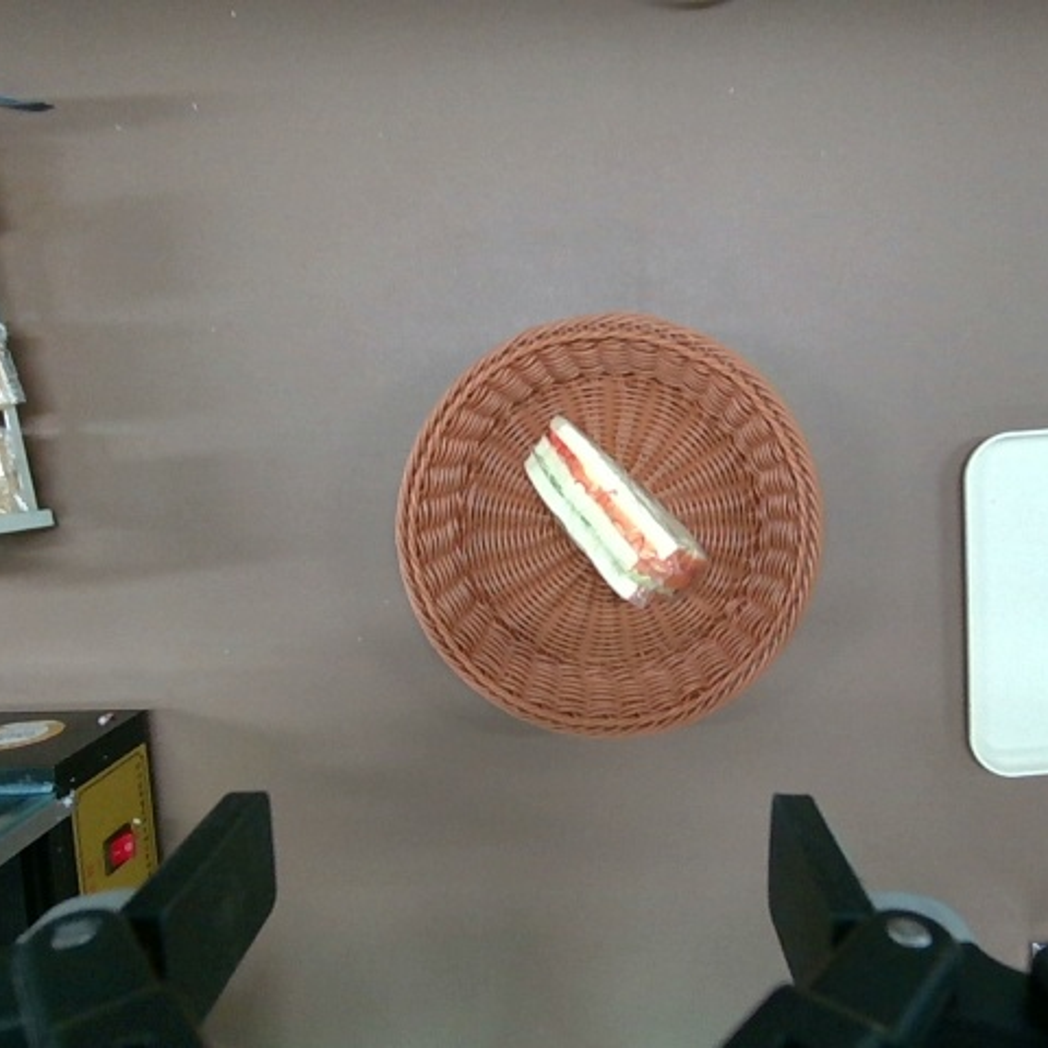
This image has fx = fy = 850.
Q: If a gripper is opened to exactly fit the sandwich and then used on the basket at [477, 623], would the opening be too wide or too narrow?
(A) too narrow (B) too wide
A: A
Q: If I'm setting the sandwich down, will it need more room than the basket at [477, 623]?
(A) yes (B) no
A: B
